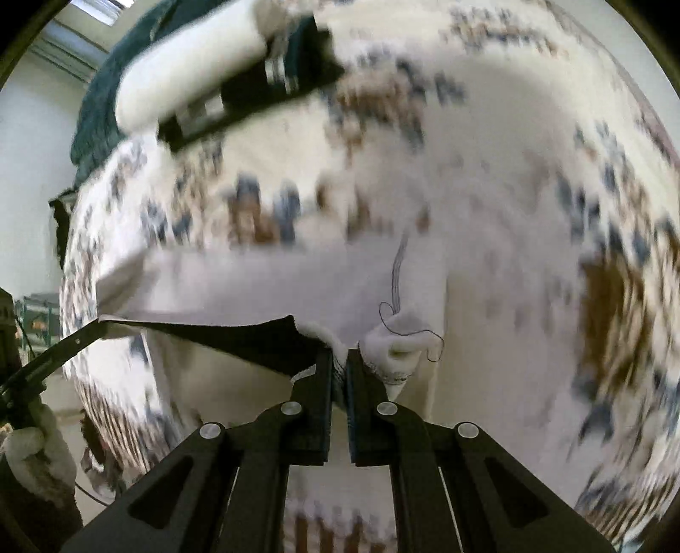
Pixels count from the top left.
Q1. Find the depth of the surface at (174, 229).
A1. About 28.4 cm.

Q2. Is distance camera to the surface at (400, 124) smaller than 50 cm? (Y/N)
A2. Y

Q3. How far away does the small garment seen at (264, 285) sit from the point where this was shot?
A3. Looks like 23.5 cm.

Q4. Less than 3.3 cm from the camera: is that where the surface at (288, 410) is? (Y/N)
A4. N

Q5. The surface at (444, 370) and the small garment seen at (264, 285): distance?
A5. Roughly 17.5 cm.

Q6. Say which is nearer to the lens: the surface at (356, 289) or the surface at (257, 447).
A6. Pretty sure it's the surface at (257, 447).

Q7. Which of these two is further from the camera: the surface at (272, 235), the surface at (444, 370)?
A7. Farther: the surface at (272, 235)

